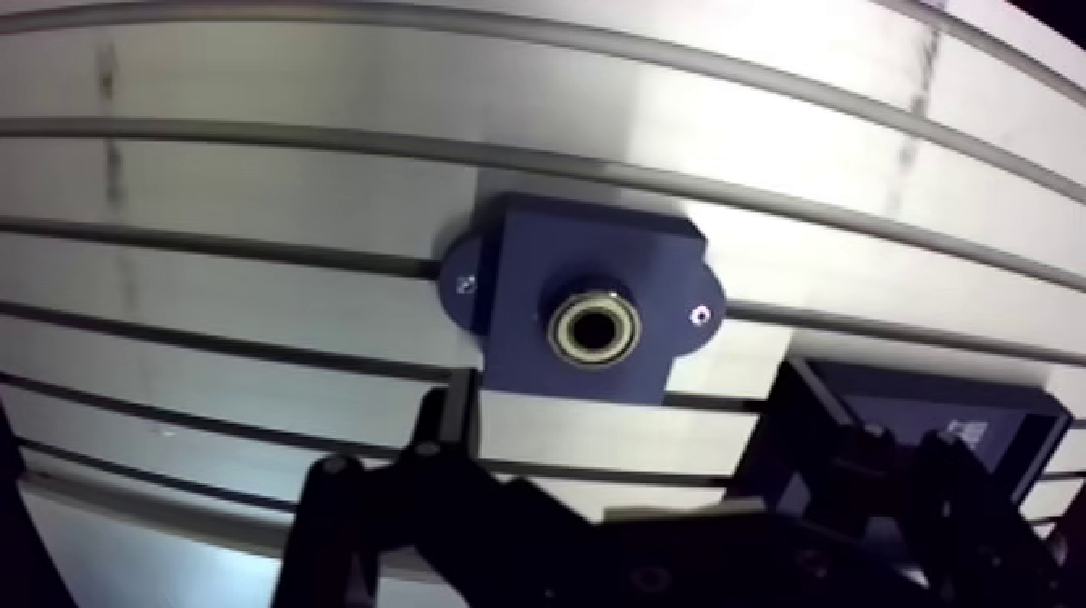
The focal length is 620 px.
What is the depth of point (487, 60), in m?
0.213
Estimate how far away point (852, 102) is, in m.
0.224
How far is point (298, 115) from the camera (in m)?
0.219
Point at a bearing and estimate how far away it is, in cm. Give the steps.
Position in the image: (559, 329)
Edges: (550, 329), (637, 329)
Span in pixels = 637 - 550 = 87 px
True span ≈ 3.2 cm
Depth = focal length × true span / span in pixels = 620 × 3.2 / 87 = 22.8 cm
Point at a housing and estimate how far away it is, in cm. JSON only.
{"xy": [534, 275], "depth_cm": 22.6}
